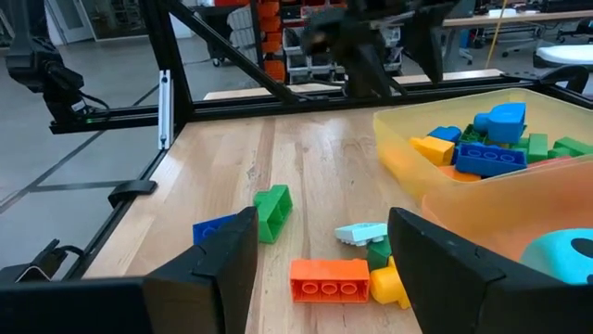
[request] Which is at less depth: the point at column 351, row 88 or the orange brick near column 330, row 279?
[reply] orange brick near column 330, row 279
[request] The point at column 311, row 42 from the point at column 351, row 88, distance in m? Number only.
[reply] 0.314
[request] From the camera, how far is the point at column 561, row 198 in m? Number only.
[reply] 0.295
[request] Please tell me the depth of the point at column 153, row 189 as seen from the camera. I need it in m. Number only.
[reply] 0.413
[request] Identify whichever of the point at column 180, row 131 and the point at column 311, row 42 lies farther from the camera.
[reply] point at column 180, row 131
